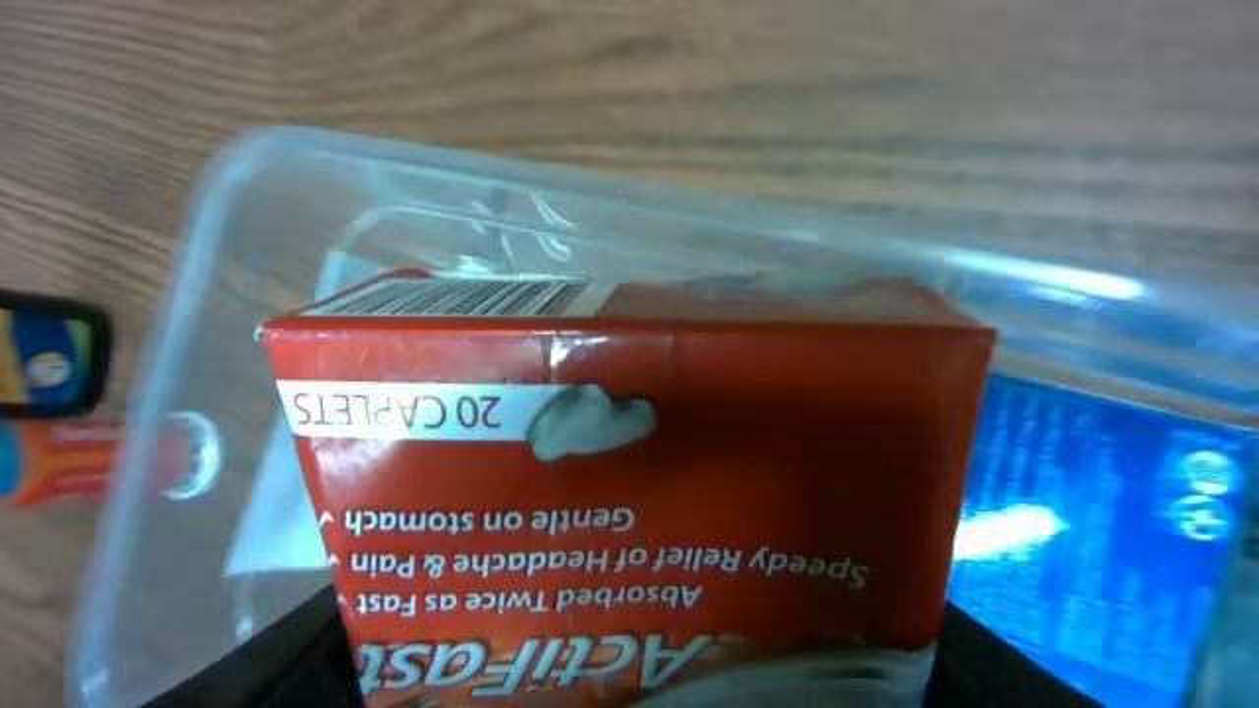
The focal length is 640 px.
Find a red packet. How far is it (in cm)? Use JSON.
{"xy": [636, 471], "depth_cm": 6.1}
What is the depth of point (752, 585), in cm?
6.4
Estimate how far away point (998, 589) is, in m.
0.140
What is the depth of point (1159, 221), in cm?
16.9
